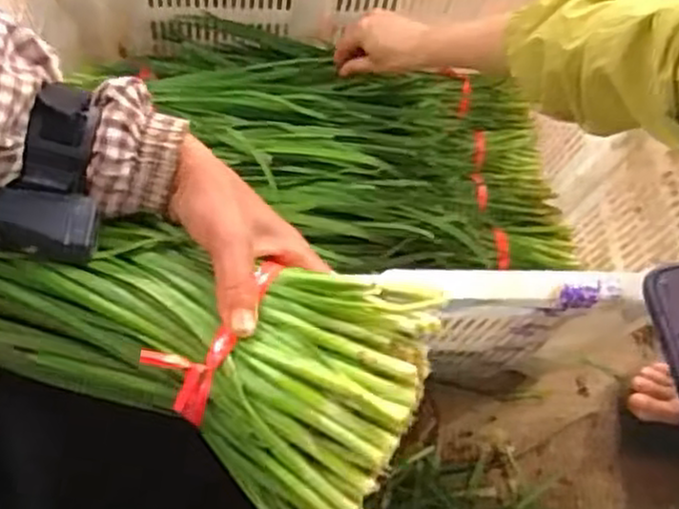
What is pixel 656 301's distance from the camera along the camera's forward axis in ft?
1.331

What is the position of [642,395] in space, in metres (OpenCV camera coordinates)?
(0.332, 0.156, 0.872)

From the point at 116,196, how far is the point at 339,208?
374 millimetres

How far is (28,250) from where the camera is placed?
39.1 cm

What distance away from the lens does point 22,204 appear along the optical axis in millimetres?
380

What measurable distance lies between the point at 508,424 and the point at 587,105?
40.0cm

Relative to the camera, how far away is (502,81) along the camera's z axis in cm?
95.5

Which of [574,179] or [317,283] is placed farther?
[574,179]

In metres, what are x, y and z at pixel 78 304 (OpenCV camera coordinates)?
(-0.140, 0.027, 0.383)

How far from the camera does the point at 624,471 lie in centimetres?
88.8

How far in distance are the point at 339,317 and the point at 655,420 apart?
609 mm

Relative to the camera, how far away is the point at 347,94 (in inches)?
32.57

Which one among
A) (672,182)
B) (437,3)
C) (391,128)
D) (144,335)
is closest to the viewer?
(144,335)

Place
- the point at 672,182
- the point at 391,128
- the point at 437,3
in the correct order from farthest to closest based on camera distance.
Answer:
the point at 437,3 → the point at 391,128 → the point at 672,182

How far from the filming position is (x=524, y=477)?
86.7cm

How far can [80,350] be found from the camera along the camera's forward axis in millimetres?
383

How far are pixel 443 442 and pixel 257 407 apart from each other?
1.810 ft

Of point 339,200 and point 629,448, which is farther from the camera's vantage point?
point 629,448

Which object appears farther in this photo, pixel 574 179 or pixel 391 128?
pixel 574 179

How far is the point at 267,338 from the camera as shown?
0.373 meters

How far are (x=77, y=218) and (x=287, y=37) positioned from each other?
603 mm

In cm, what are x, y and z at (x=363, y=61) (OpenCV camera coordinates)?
(2.4, -21.1, 81.9)

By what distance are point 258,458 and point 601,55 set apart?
448 mm
